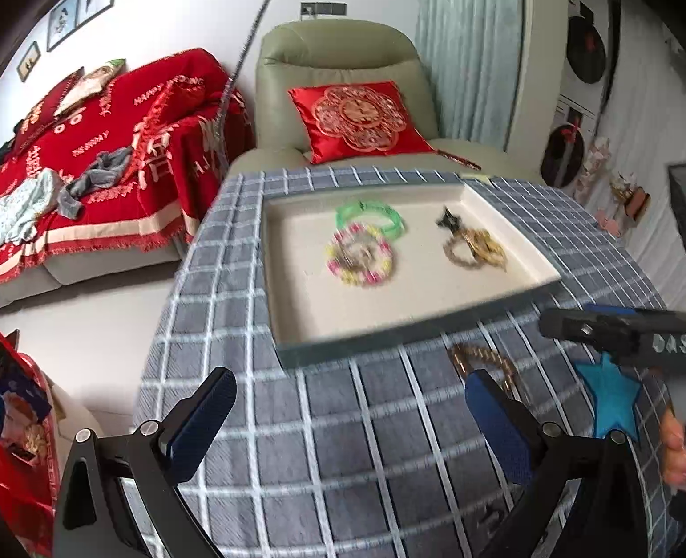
Which one is deeper in the image, pixel (x=228, y=213) or pixel (x=268, y=75)? Answer in JSON.
Answer:
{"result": "pixel (x=268, y=75)"}
From where this photo was taken, how far away is pixel (x=378, y=385)? Use centimeters. Answer in JSON.
Answer:
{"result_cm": 18.2}
Is pixel (x=538, y=171) at a shallower depth than pixel (x=209, y=310)? Answer in JSON.
Answer:
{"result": false}
Estimate how far from the lens pixel (x=505, y=477) is. Use centimeters. Answer in JSON.
Answer:
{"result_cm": 12.4}
Estimate the distance from the camera to pixel (x=312, y=331). Use centimeters. Answer in JSON.
Answer:
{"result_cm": 21.2}
